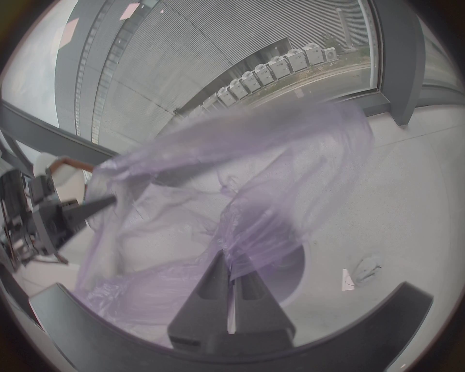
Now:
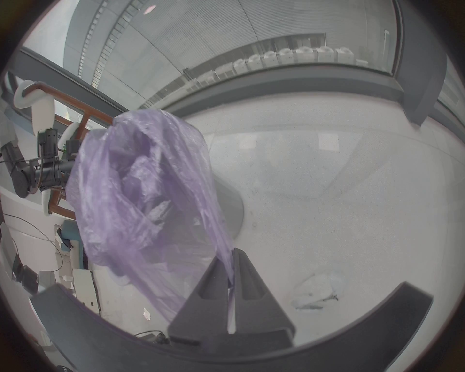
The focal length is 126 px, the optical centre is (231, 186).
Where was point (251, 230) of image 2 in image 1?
[315, 248]
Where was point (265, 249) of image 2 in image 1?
[328, 256]
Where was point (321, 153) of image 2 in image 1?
[346, 180]
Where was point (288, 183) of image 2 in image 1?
[331, 208]
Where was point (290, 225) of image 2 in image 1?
[340, 235]
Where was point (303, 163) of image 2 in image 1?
[336, 191]
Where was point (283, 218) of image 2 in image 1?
[334, 232]
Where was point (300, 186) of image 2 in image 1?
[338, 208]
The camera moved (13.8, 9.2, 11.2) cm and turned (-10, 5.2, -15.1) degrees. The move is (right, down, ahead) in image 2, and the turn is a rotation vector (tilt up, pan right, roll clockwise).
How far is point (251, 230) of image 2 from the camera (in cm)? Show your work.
In image 1: (315, 248)
Lens distortion: too large to triangulate
Depth by eye ≈ 27.3 cm
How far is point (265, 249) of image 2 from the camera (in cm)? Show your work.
In image 1: (328, 256)
Lens distortion: too large to triangulate
Depth by eye ≈ 24.6 cm
